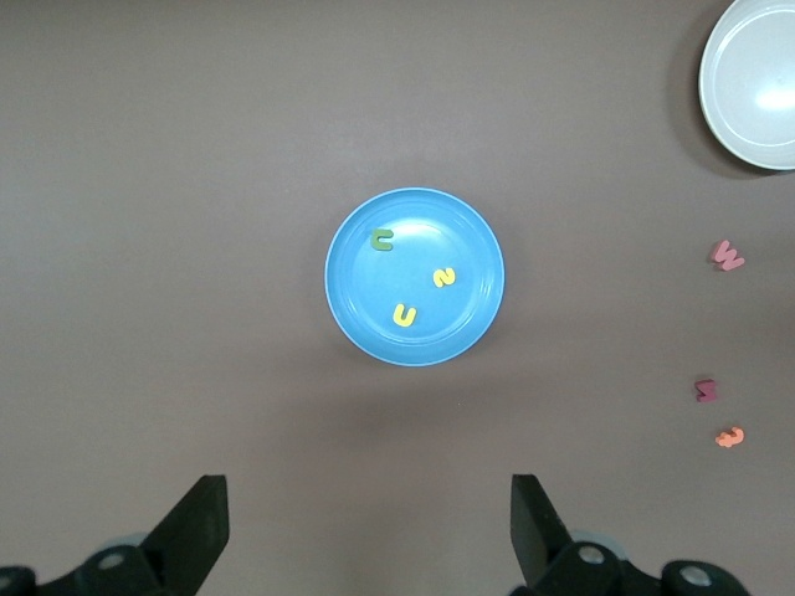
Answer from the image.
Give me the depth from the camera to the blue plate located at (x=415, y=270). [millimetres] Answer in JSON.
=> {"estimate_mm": 546}
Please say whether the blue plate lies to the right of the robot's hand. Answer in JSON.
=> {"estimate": true}
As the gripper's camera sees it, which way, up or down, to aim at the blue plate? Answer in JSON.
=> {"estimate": "up"}
